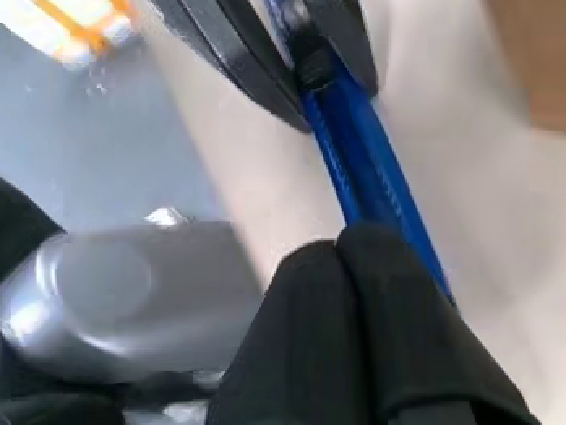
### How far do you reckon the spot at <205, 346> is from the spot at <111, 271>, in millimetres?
Around 68 mm, point to point.

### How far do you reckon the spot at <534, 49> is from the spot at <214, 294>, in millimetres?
Around 289 mm, point to point.

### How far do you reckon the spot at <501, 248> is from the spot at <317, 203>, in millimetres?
Around 48 mm, point to point.

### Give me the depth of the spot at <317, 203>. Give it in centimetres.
Maybe 16.2 cm.

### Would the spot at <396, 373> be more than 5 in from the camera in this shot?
nope

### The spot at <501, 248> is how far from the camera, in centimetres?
Maybe 13.5 cm.

